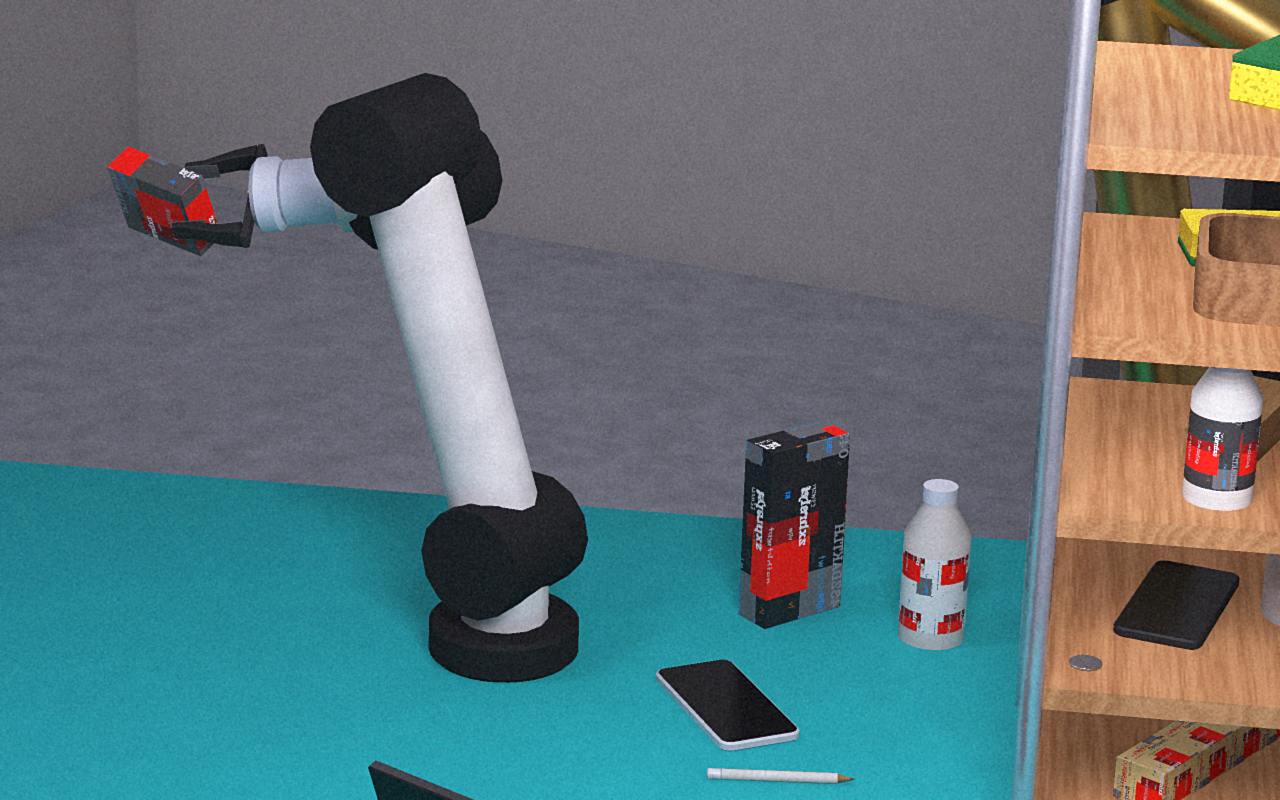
Find the real distance, not the image one, between the phone at (1176, 605) and the pen at (776, 776).

approx 1.1 ft

Does the phone at (1176, 605) fall at a range of less than 4 ft from the camera? Yes or no?

no

Estimate the real-world distance between the spot at (719, 728) and the bottle at (935, 571).

I get 0.9 ft.

Could you figure out which of the spot at (931, 515) and the spot at (1195, 329) is farther away?

The spot at (931, 515), it's more distant.

How far away from the viewer does the bottle at (935, 571) sit?

Roughly 9.1 ft from the viewpoint.

How far does the pen at (776, 776) lie from the point of view of this shot?

That's 8.4 ft.

Determine the distance from the spot at (890, 437) to the spot at (818, 568).

About 7.1 ft.

